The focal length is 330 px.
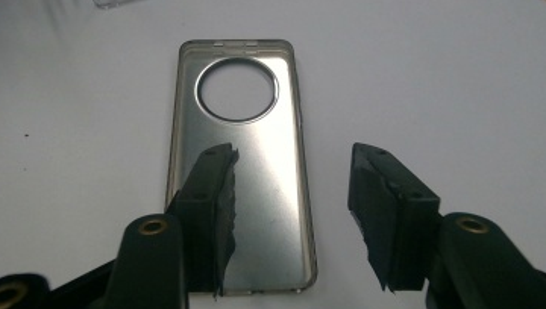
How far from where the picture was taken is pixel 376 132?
21.6 cm

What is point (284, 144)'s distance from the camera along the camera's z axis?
8.18 inches

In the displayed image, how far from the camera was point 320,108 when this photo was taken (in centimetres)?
22.3

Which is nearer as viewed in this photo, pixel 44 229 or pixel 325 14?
pixel 44 229

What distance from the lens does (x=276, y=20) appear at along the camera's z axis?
0.854 feet

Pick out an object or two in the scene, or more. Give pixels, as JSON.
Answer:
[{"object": "smoky clear phone case", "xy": [255, 141]}]

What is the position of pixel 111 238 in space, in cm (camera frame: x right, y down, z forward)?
(-8.8, 4.6, 17.7)

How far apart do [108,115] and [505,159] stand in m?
0.26

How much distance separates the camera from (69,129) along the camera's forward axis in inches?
8.11

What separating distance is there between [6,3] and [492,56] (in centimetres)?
38.3

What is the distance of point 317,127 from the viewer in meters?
0.21

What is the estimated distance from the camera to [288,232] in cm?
18.3

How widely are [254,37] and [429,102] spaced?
5.35 inches

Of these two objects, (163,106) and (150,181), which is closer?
(150,181)

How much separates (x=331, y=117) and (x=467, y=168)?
0.294ft

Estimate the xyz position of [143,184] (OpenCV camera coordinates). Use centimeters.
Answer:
(-7.6, 1.7, 19.2)

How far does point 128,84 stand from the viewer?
8.84 inches
